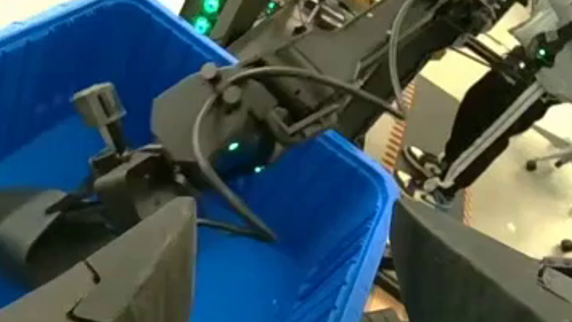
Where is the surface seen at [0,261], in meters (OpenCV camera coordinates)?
(-0.262, 0.092, 0.466)

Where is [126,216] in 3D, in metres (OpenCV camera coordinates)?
(-0.125, 0.043, 0.403)

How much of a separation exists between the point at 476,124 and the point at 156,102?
2.094 m

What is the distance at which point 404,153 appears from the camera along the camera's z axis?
2587 mm

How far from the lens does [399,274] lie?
103 millimetres

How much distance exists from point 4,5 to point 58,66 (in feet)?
5.964

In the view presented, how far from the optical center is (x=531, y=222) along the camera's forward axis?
2.897m

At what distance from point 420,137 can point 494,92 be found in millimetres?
597

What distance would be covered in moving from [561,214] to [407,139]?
1129mm

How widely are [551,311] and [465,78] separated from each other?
371.2 cm

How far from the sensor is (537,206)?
3.056m

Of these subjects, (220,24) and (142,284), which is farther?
(220,24)

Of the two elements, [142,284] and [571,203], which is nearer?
[142,284]

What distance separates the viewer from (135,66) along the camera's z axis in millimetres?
684

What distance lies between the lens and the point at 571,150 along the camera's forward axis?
11.053ft

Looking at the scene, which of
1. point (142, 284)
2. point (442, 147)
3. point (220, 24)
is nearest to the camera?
point (142, 284)

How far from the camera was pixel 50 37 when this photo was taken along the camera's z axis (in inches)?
21.56

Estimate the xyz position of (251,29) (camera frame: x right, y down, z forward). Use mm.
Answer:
(-161, -603, 2362)

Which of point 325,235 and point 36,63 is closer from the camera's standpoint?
point 36,63

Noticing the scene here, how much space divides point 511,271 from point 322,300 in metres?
0.487

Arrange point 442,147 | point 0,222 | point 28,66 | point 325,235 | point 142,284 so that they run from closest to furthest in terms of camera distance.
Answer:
point 142,284
point 0,222
point 28,66
point 325,235
point 442,147

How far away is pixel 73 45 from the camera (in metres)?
0.604

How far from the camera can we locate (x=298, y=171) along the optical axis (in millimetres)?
671
